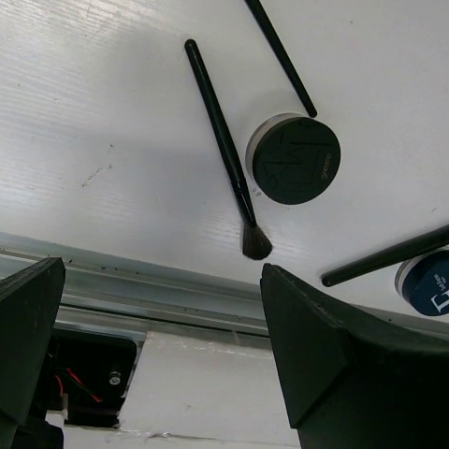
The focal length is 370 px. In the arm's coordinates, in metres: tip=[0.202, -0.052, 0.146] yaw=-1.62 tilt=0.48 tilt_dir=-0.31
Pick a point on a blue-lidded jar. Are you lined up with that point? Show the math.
Blue-lidded jar: pixel (435, 281)
Going straight down, the gripper lands at: (143, 174)
Offset right in the picture ≈ 0.253 m
Offset up in the picture ≈ -0.097 m
Picture right, in the arm's axes = (cos(yaw), sin(yaw)) = (cos(-1.62), sin(-1.62)) = (-0.049, -0.999)
Picture up, in the arm's axes = (-sin(yaw), cos(yaw)) = (0.999, -0.049)
Move = offset right * picture right + offset up * picture up = 0.253 * (-0.049, -0.999) + (-0.097) * (0.999, -0.049) = (-0.109, -0.248) m
Target = tip + move = (0.202, -0.052) + (-0.109, -0.248) = (0.093, -0.300) m
Distance to move = sqrt((-0.109)^2 + (-0.248)^2) = 0.271 m
Lined up (within 0.02 m)? 0.271 >= 0.02, so no
